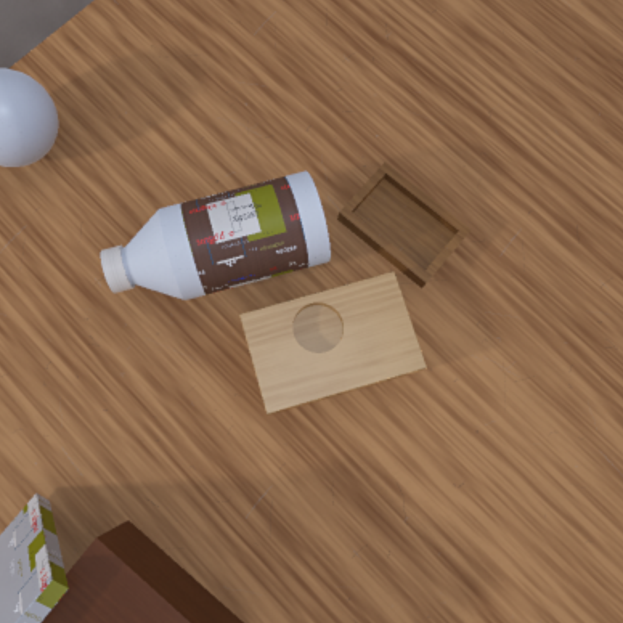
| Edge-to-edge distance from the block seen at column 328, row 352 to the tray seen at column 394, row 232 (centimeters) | 1.2 |
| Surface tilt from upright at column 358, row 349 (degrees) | 90 |
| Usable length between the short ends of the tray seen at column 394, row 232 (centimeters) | 6.7 |
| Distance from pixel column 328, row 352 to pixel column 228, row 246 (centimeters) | 9.5 |
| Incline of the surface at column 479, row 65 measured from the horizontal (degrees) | 0 |
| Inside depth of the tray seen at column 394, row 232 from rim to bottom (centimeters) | 0.9 |
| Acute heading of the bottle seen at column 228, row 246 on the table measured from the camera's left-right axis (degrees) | 16 |
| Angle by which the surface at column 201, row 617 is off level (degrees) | 90 |
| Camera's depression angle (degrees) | 78 |
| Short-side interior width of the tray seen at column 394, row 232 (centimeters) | 3.9 |
